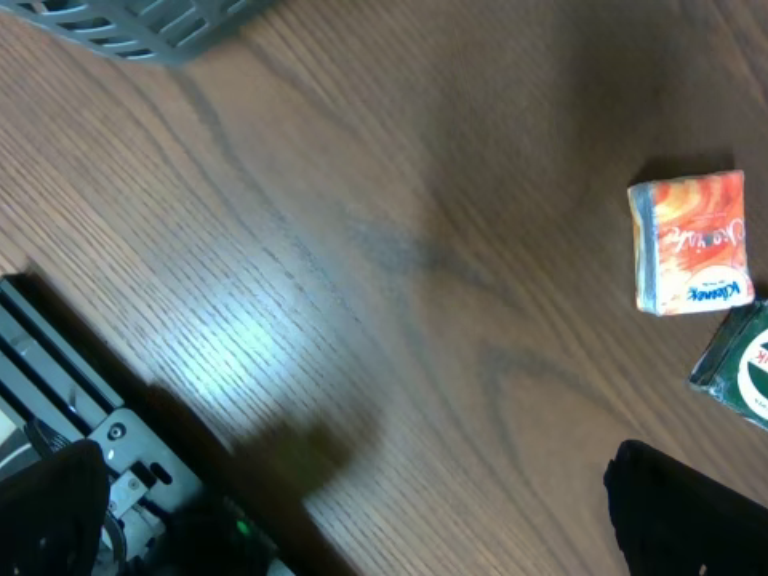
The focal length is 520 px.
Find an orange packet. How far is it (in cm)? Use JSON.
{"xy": [688, 208], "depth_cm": 27.1}
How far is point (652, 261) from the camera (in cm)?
28.0
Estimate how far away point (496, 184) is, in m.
0.306
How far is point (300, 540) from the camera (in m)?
0.326
